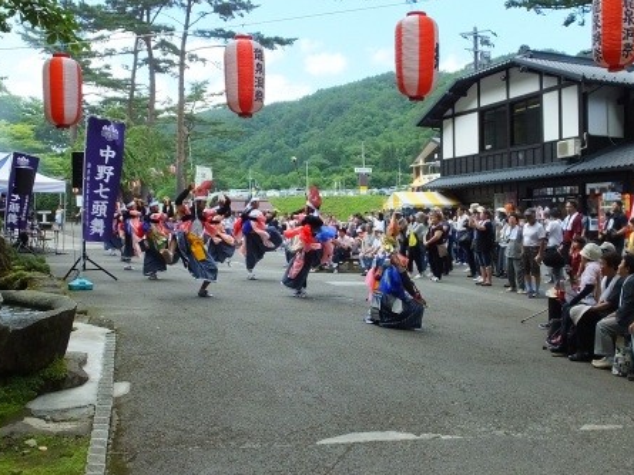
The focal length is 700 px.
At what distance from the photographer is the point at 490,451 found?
5.20 metres

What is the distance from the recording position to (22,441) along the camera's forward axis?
5.17 meters

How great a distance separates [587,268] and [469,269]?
35.1 ft

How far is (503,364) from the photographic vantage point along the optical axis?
8.09 metres

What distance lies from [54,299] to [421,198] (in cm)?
2357

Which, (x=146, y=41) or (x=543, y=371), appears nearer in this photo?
(x=543, y=371)

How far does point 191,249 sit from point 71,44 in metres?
4.70

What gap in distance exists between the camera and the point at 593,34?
11.1 metres

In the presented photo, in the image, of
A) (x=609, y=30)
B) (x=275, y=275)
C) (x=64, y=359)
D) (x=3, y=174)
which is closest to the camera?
(x=64, y=359)

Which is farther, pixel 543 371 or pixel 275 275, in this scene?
pixel 275 275

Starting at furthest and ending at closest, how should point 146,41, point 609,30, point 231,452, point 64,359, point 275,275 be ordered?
1. point 146,41
2. point 275,275
3. point 609,30
4. point 64,359
5. point 231,452

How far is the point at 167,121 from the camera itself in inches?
1650

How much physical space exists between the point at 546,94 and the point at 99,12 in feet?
76.8

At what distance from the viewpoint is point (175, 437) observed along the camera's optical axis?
552cm

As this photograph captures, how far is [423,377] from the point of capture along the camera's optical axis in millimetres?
7377

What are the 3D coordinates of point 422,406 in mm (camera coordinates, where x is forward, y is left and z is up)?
(6349, -959, -1532)

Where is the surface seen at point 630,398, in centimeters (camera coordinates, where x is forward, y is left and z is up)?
(675, -307, -158)

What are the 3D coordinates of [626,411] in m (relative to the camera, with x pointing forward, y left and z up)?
(6.30, -2.82, -1.59)

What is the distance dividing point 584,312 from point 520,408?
2582 millimetres

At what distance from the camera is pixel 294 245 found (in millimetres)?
13811

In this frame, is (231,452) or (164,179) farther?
(164,179)

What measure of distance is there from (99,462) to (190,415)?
130 centimetres

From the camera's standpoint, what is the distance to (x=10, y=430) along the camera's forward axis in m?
5.35
